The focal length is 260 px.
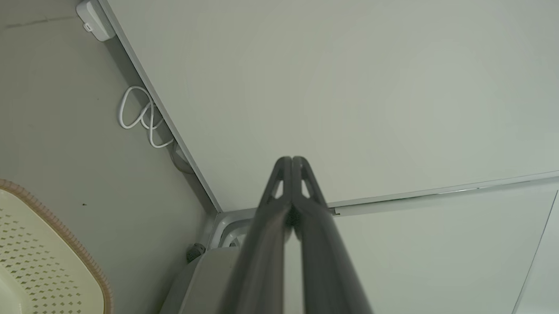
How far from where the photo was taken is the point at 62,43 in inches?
22.38

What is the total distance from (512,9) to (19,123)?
1.03m

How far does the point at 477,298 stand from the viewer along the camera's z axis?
113.5 centimetres

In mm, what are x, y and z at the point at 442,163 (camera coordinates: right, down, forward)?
(509, 22, 765)

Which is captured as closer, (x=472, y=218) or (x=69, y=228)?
(x=69, y=228)

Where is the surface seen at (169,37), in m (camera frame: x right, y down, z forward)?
(-0.270, -0.295, 0.636)

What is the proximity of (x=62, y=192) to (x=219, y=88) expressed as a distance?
40.8 centimetres

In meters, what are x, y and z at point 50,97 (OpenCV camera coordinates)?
(-0.463, -0.121, 0.533)

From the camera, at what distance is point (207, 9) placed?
59.0cm

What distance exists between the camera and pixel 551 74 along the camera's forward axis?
573mm

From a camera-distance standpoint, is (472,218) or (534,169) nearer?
(534,169)

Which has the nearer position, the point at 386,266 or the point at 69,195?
the point at 69,195

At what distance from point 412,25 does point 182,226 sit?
2.900 feet

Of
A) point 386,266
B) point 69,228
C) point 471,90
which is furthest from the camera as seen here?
point 386,266

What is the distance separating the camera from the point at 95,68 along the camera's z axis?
2.123 feet

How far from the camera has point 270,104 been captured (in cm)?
71.3

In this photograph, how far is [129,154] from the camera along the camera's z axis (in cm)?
71.0

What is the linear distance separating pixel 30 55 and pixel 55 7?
0.15 m

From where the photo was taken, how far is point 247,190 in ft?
3.01

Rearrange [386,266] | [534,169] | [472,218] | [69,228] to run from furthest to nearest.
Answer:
[386,266], [472,218], [534,169], [69,228]

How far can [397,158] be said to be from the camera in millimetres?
773

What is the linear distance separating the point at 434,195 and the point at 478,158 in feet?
0.61

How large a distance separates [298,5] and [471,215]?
883mm
